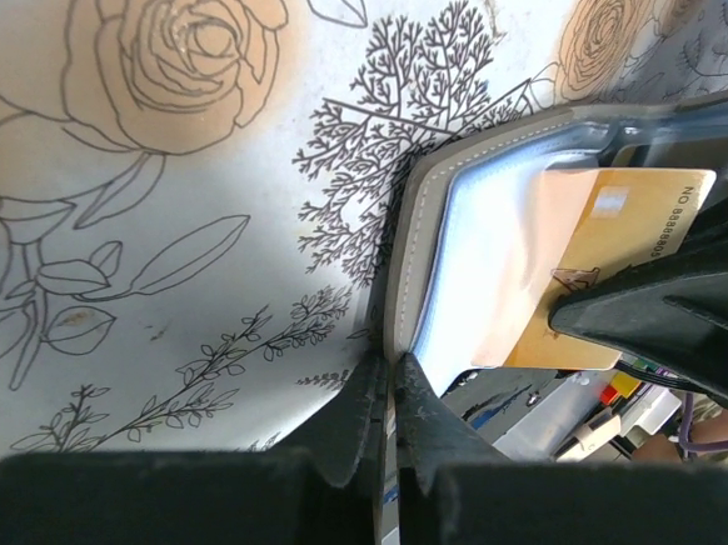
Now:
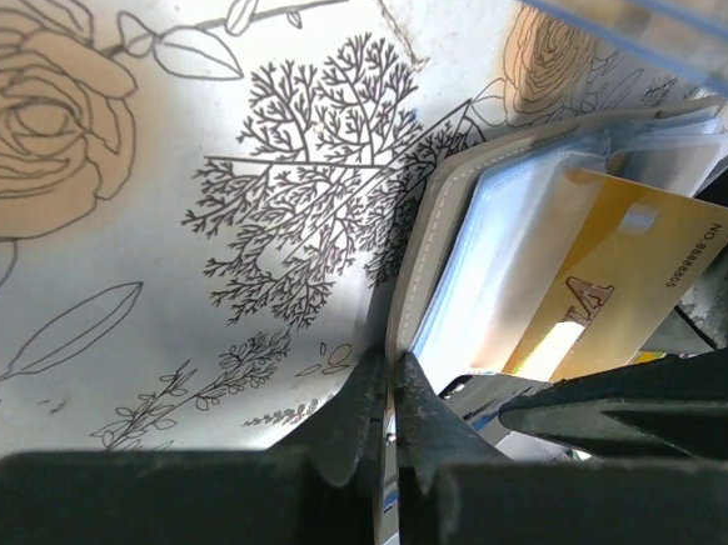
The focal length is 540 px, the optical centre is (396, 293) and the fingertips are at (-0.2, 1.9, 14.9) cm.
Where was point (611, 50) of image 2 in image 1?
[642, 49]
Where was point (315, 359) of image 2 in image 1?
[365, 323]
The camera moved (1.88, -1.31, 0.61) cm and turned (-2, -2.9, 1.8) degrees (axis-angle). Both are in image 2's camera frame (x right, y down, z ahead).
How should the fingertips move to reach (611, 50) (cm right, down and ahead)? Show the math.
In image 1: (642, 49)
Lens distortion: small
Corrected for the turn = (642, 49) rotated by (2, 2.9, -1.8) degrees = (672, 11)
Parallax in x = 672 - 611 = 61 px
Pixels from centre = 672 - 396 = 276 px
Depth = (focal length * move right - pixels from centre * move ahead) / parallax = (540 * 1.88 - 276 * 0.61) / 61 = (1015.2 - 168.36) / 61 = 846.84 / 61 = 13.9 cm
Right of the camera = (x - centre x) * depth / focal length = (611 - 396) * 13.9 / 540 = 5.5 cm
Down from the camera = (y - centre y) * depth / focal length = (50 - 293) * 13.9 / 540 = -6.3 cm
From the fingertips = (right, down, depth) - fingertips = (5.5, -6.3, 13.9) - (-0.2, 1.9, 14.9) = (5.7, -8.2, -1.0) cm
Would the fingertips close on that exact spot? no
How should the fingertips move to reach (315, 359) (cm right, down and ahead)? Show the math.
In image 1: (365, 323)
Lens distortion: small
Corrected for the turn = (365, 323) rotated by (2, 2.9, -1.8) degrees = (393, 305)
Parallax in x = 393 - 315 = 78 px
Pixels from centre = 393 - 396 = -3 px
Depth = (focal length * move right - pixels from centre * move ahead) / parallax = (540 * 1.88 - (-3) * 0.61) / 78 = (1015.2 - (-1.83)) / 78 = 1017.03 / 78 = 13.0 cm
Right of the camera = (x - centre x) * depth / focal length = (315 - 396) * 13.0 / 540 = -1.9 cm
Down from the camera = (y - centre y) * depth / focal length = (359 - 293) * 13.0 / 540 = 1.6 cm
From the fingertips = (right, down, depth) - fingertips = (-1.9, 1.6, 13.0) - (-0.2, 1.9, 14.9) = (-1.7, -0.3, -1.9) cm
Would the fingertips close on that exact spot? maybe
